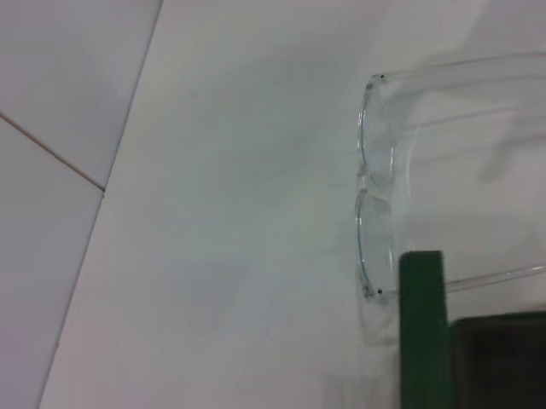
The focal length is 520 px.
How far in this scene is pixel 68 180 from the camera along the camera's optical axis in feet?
1.409

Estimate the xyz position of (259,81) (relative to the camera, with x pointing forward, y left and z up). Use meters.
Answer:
(0.445, 0.007, 0.108)

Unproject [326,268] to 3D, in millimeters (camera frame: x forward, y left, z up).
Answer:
(318, -36, -38)

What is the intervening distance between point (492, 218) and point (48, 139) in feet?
1.084

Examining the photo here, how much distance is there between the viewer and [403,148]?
0.336 m

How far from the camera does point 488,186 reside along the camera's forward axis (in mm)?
295

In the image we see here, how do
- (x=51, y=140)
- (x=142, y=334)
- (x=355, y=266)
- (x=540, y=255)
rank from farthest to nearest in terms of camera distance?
(x=51, y=140), (x=142, y=334), (x=355, y=266), (x=540, y=255)

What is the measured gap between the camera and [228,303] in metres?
0.341

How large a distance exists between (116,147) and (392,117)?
10.28 inches

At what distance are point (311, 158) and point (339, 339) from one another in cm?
13.6

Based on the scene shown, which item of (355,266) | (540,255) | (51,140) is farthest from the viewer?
(51,140)

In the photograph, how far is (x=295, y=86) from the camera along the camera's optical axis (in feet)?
1.374

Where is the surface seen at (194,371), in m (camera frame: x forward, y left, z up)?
(0.327, 0.046, -0.103)

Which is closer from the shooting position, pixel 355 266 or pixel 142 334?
pixel 355 266

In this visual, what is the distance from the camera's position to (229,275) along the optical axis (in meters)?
0.353

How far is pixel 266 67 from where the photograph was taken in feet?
1.476

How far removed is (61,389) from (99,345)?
0.129 feet

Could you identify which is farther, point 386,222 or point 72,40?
point 72,40

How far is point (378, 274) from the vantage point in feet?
0.982

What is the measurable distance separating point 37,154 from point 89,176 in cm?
5.2

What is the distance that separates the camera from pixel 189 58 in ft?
1.690

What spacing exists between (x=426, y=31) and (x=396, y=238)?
0.168 meters

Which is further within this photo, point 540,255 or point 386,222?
point 386,222
